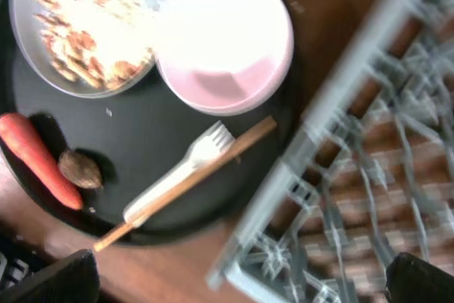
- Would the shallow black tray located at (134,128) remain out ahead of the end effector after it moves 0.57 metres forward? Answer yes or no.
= No
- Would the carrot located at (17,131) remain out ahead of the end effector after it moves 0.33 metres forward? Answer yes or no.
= No
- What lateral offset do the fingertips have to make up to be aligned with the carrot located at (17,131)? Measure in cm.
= left by 26
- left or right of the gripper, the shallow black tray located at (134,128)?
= left
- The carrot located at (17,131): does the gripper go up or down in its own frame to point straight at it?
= down
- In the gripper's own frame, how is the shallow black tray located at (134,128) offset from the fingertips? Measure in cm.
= left by 12, down by 5 and forward by 25
